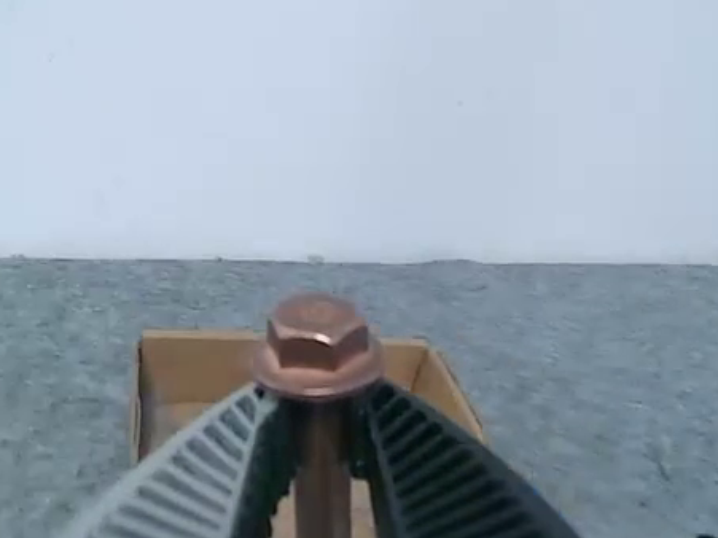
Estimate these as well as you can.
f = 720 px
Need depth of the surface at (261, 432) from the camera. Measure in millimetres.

105 millimetres

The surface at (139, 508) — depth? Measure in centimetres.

8.9 centimetres

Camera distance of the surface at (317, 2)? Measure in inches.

16.4 inches

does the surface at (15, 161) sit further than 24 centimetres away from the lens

Yes

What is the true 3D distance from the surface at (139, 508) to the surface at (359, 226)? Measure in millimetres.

441 millimetres

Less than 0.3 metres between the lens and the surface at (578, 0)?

No

